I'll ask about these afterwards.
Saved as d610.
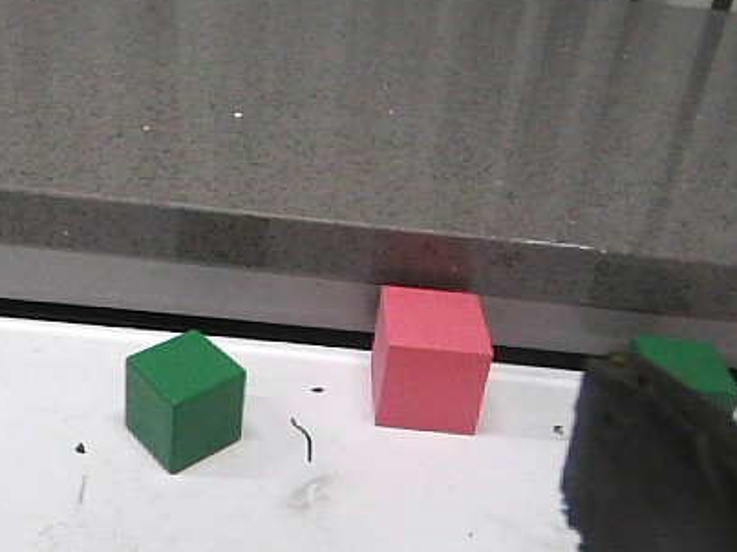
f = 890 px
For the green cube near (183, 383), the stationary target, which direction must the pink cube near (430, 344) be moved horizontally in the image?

Left.

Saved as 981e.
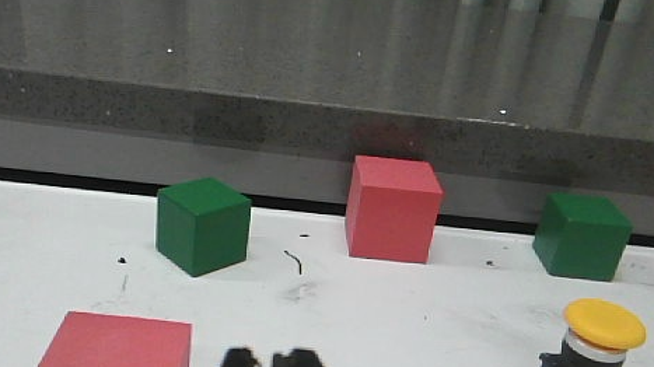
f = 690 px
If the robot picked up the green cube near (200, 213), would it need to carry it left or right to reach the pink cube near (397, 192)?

Right.

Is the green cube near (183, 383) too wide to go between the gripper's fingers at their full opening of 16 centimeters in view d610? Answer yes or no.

No.

